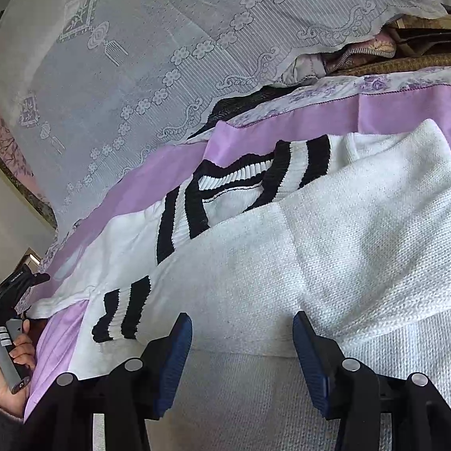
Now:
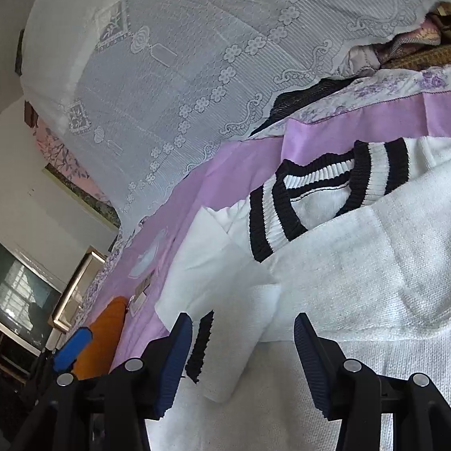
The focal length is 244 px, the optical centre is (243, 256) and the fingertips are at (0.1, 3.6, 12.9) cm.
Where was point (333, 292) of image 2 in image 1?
[222, 294]
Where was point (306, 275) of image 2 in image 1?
[197, 275]
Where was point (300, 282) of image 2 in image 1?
[190, 282]
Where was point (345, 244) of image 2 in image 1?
[243, 242]
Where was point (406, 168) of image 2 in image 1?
[326, 164]
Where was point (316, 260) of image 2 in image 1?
[210, 260]
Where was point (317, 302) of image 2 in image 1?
[204, 304]
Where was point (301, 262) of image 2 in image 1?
[195, 262]
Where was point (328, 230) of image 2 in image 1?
[228, 228]
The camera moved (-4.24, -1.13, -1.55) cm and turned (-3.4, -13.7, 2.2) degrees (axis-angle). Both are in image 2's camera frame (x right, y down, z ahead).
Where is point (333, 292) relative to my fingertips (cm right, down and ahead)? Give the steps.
In image 1: (222, 294)
Lens distortion: too large to triangulate
Estimated depth ~ 16.8 cm
Right of the camera ~ 6.6 cm
Down from the camera ~ 2.6 cm
From the fingertips = (right, down, depth) - fingertips = (6.6, 2.6, 16.8) - (0.1, 3.6, 12.9) = (6.5, -1.0, 3.9) cm
Would the fingertips close on that exact spot? no
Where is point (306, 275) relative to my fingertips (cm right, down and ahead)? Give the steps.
In image 1: (197, 275)
Lens distortion: small
With the camera's turn undone = (197, 275) rotated by (3.4, 13.7, -2.2) degrees = (256, 261)
Parallax in x = 256 - 306 = -50 px
Pixels from centre = 256 - 243 = 13 px
Depth = (focal length * move right - pixels from centre * move ahead) / parallax = (244 * (-4.24) - 13 * (-1.55)) / (-50) = (-1034.56 - (-20.15)) / (-50) = -1014.41 / (-50) = 20.3 cm
Right of the camera = (x - centre x) * depth / focal length = (306 - 243) * 20.3 / 244 = 5.2 cm
Down from the camera = (y - centre y) * depth / focal length = (275 - 256) * 20.3 / 244 = 1.6 cm
From the fingertips = (right, down, depth) - fingertips = (5.2, 1.6, 20.3) - (0.1, 3.6, 12.9) = (5.1, -2.0, 7.4) cm
Would the fingertips close on that exact spot? no
